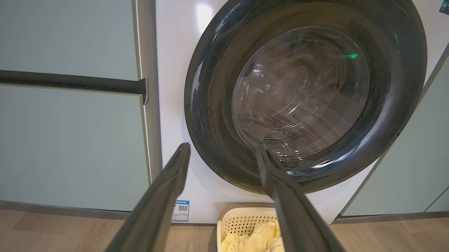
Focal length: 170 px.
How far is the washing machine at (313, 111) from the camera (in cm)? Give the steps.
Physical size ~ 52.6 cm
Edges: (160, 111), (412, 111)
Apparent size = 412 - 160 = 252 px
Distance = focal length * physical size / apparent size = 170 * 52.6 / 252 = 35.5 cm
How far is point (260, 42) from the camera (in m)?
0.315
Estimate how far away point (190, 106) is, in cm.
33.2
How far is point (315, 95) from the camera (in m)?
0.390
